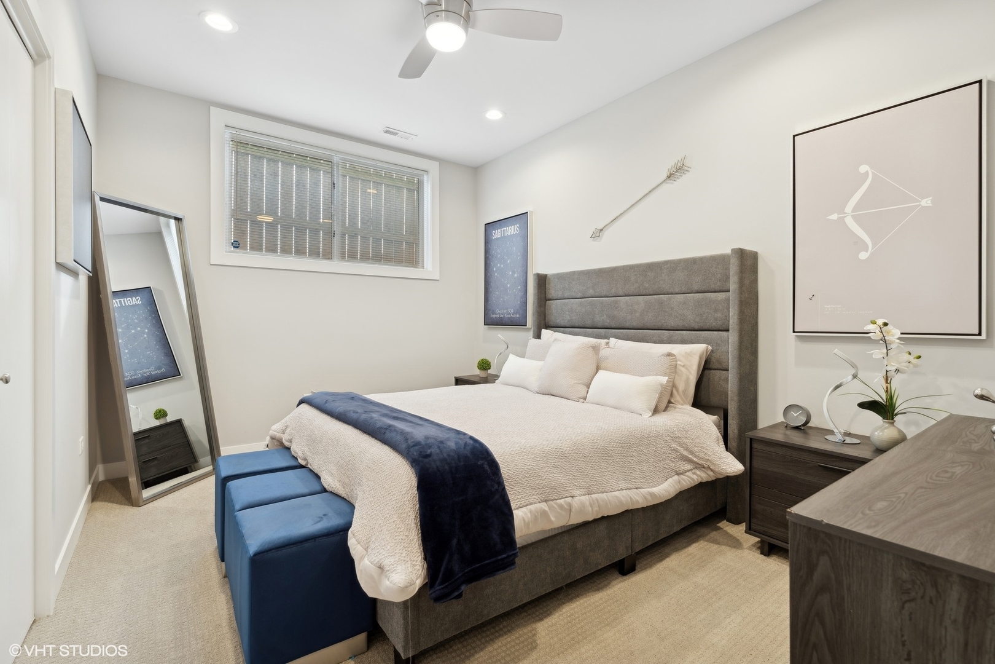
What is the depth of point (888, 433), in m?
1.778
